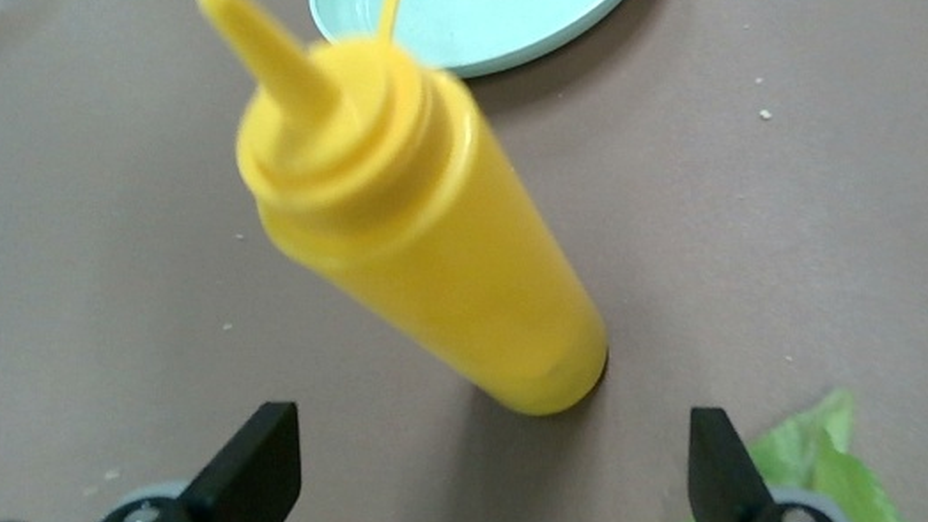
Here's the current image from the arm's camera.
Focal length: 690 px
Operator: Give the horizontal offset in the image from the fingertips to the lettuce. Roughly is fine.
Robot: Right by 90 mm
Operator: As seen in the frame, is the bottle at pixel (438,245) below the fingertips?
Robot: No
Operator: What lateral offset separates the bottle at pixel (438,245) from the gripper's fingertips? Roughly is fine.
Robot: Left by 10 mm
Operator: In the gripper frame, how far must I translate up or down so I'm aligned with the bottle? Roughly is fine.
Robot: Up by 49 mm
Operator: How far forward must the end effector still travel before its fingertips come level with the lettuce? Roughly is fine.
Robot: 25 mm
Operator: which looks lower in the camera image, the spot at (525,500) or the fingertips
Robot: The spot at (525,500)
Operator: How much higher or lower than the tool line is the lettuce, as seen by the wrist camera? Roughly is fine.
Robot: Down by 28 mm
